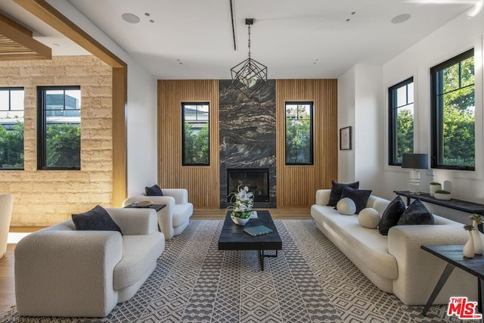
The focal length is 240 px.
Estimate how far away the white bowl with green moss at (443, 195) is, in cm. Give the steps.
Edge pixels: (433, 194), (451, 195)
Real span ~ 24.3 cm
Span in the image = sqrt((451 - 433)**2 + (195 - 194)**2) = 18 px
Distance = focal length * real span / span in the image = 240 * 24.3 / 18 = 324.0 cm
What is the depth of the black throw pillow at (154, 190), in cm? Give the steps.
Edge pixels: (145, 190), (161, 190)
Real span ~ 29.9 cm
Span in the image = 161 - 145 = 16 px
Distance = focal length * real span / span in the image = 240 * 29.9 / 16 = 448.5 cm
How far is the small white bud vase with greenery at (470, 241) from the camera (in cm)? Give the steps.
Edge pixels: (468, 225), (468, 258)
Real span ~ 24.4 cm
Span in the image = 258 - 225 = 33 px
Distance = focal length * real span / span in the image = 240 * 24.4 / 33 = 177.5 cm
